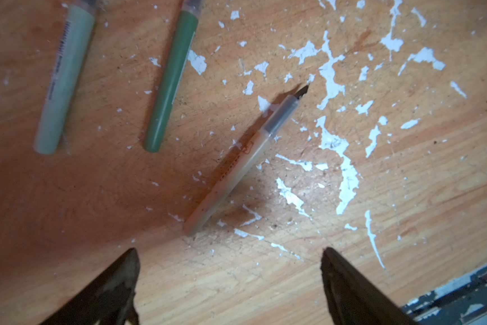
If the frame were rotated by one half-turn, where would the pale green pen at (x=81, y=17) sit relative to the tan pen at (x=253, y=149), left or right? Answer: Right.
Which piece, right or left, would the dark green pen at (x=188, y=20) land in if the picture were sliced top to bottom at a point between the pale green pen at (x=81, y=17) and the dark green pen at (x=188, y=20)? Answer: Right.
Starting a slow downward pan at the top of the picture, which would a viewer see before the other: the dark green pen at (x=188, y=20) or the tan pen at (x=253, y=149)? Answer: The dark green pen.
